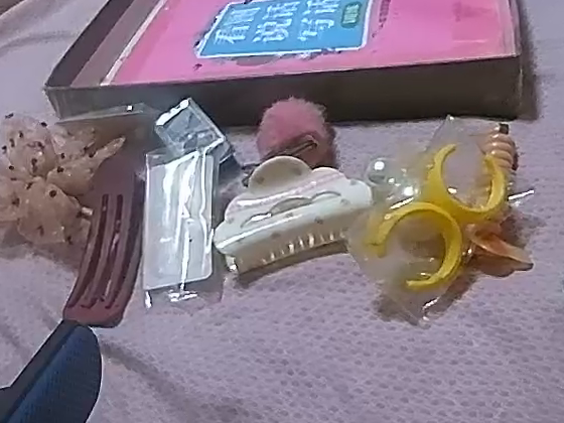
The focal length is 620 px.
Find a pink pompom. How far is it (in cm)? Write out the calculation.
Position in the image: (297, 130)
Edge pixels: (260, 124), (333, 137)
Size in pixels = √((333 − 260)² + (137 − 124)²) = 74 px
Physical size ≈ 3.8 cm
Distance = focal length × physical size / size in pixels = 620 × 3.8 / 74 = 31.8 cm
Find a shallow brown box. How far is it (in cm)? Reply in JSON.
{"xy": [393, 16], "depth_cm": 43.4}
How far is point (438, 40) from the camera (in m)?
0.406
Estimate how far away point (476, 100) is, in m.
0.338
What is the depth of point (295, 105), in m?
0.325
